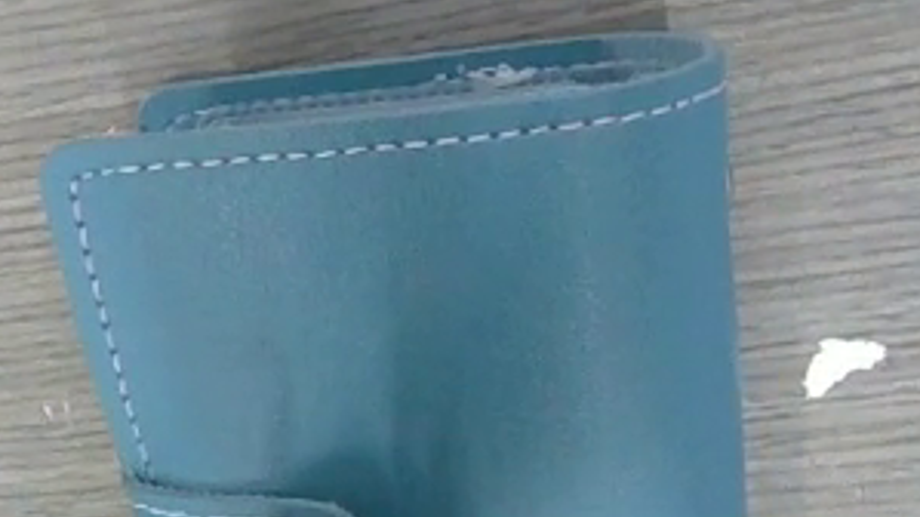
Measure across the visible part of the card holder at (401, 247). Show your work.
True size ≈ 7.0 cm
Opposite edges: (134, 513), (739, 445)
Size in pixels = √((739 − 134)² + (513 − 445)²) = 609 px
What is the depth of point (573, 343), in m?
0.137
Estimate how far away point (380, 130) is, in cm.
13.3
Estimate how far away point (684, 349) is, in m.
0.140
